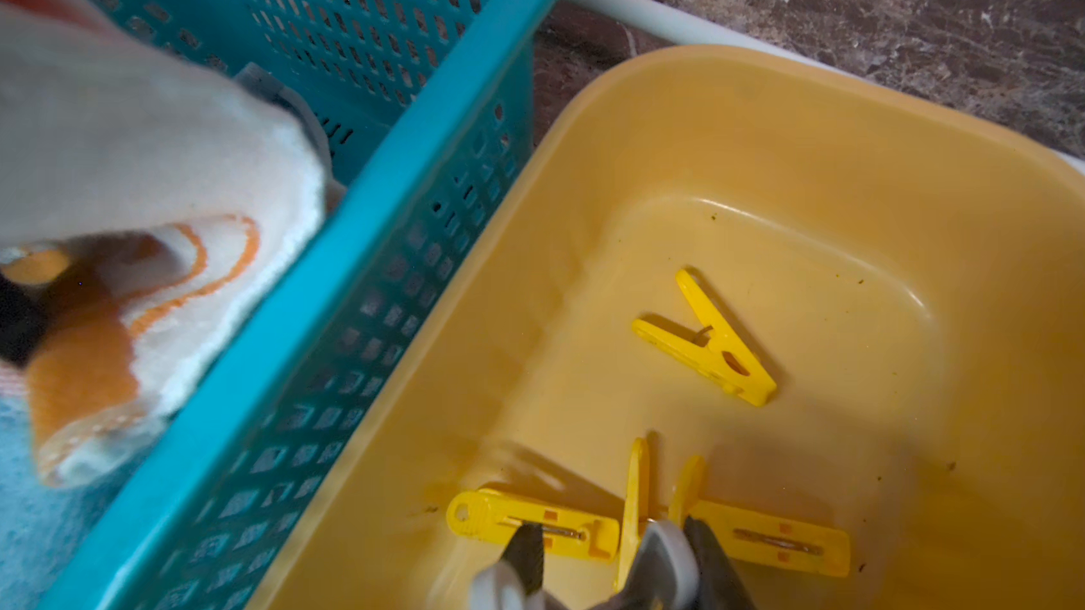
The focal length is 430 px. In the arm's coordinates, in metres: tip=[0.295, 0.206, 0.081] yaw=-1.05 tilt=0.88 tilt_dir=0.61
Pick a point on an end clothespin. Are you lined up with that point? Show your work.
End clothespin: at (724, 359)
Going straight down, the gripper lands at: (625, 528)
Error right in the picture: about 0.037 m
Error up in the picture: about 0.053 m
Picture right, in the arm's axes = (cos(yaw), sin(yaw)) = (cos(-1.05), sin(-1.05)) = (0.498, -0.867)
Picture up, in the arm's axes = (-sin(yaw), cos(yaw)) = (0.867, 0.498)
Move = error right * picture right + error up * picture up = 0.037 * (0.498, -0.867) + 0.053 * (0.867, 0.498) = (0.064, -0.006) m
Target = tip + move = (0.295, 0.206) + (0.064, -0.006) = (0.359, 0.200) m
Distance to move = sqrt(0.064^2 + (-0.006)^2) = 0.064 m
Lined up (within 0.02 m)? 0.064 >= 0.02, so no
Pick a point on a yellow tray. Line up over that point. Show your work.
Yellow tray: at (929, 277)
Going straight down, the gripper lands at: (625, 528)
Error right in the picture: about 0.113 m
Error up in the picture: about 0.080 m
Picture right, in the arm's axes = (cos(yaw), sin(yaw)) = (cos(-1.05), sin(-1.05)) = (0.498, -0.867)
Picture up, in the arm's axes = (-sin(yaw), cos(yaw)) = (0.867, 0.498)
Move = error right * picture right + error up * picture up = 0.113 * (0.498, -0.867) + 0.080 * (0.867, 0.498) = (0.126, -0.058) m
Target = tip + move = (0.295, 0.206) + (0.126, -0.058) = (0.421, 0.148) m
Distance to move = sqrt(0.126^2 + (-0.058)^2) = 0.139 m
Lined up to begin with (within 0.02 m)? 0.139 >= 0.02, so no
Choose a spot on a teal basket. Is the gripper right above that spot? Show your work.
Teal basket: at (386, 4)
Going straight down, the gripper lands at: (625, 528)
Error right in the picture: about -0.089 m
Error up in the picture: about 0.176 m
Picture right, in the arm's axes = (cos(yaw), sin(yaw)) = (cos(-1.05), sin(-1.05)) = (0.498, -0.867)
Picture up, in the arm's axes = (-sin(yaw), cos(yaw)) = (0.867, 0.498)
Move = error right * picture right + error up * picture up = -0.089 * (0.498, -0.867) + 0.176 * (0.867, 0.498) = (0.108, 0.165) m
Target = tip + move = (0.295, 0.206) + (0.108, 0.165) = (0.403, 0.371) m
Distance to move = sqrt(0.108^2 + 0.165^2) = 0.197 m
Lined up (within 0.02 m)? 0.197 >= 0.02, so no
